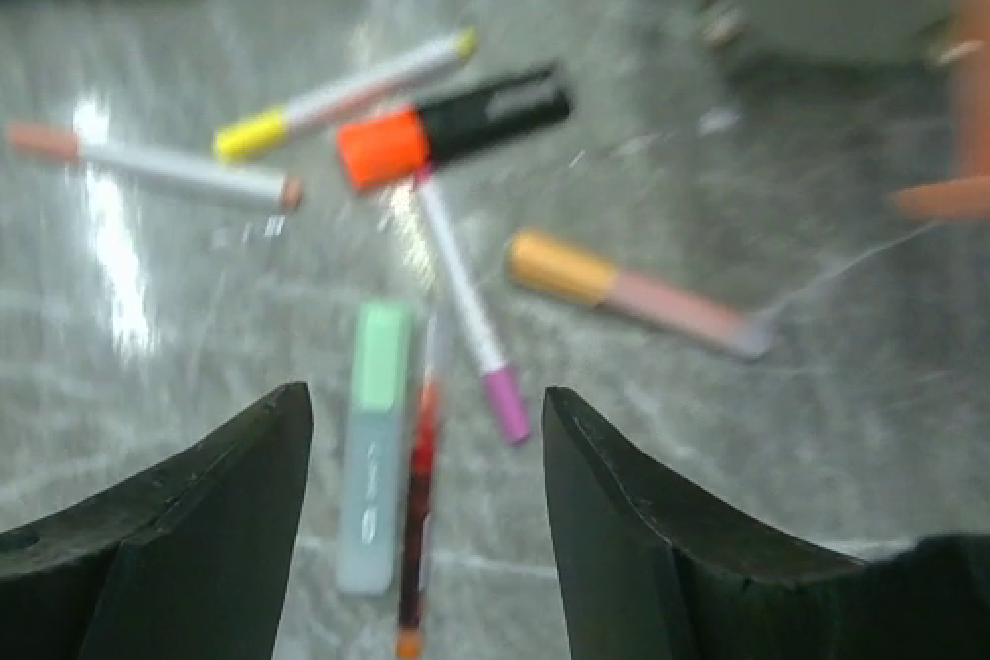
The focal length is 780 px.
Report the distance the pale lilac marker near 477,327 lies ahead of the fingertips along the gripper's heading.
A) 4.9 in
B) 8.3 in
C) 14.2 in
A)

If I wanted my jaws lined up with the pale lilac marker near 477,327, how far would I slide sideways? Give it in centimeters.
right: 1.6 cm

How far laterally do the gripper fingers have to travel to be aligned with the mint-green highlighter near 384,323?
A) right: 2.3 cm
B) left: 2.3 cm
B)

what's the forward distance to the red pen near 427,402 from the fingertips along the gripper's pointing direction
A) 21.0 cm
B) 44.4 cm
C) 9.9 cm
C)

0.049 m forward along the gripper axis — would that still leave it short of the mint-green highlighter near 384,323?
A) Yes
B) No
A)

